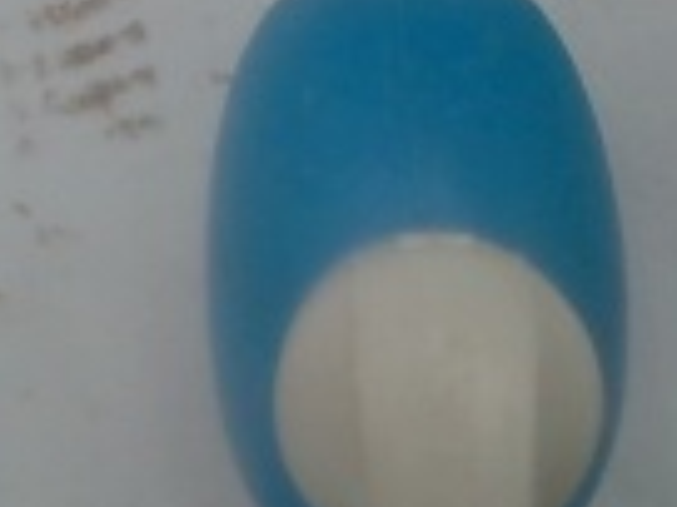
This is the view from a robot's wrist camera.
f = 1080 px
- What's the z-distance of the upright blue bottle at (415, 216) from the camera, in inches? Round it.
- Approximately 5 in.
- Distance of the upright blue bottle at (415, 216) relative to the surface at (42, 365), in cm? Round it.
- Approximately 20 cm.
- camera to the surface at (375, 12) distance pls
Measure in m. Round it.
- Approximately 0.13 m.
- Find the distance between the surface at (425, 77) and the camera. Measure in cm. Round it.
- Approximately 13 cm.
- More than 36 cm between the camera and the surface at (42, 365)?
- No.
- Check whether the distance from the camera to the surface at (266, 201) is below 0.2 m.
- Yes.
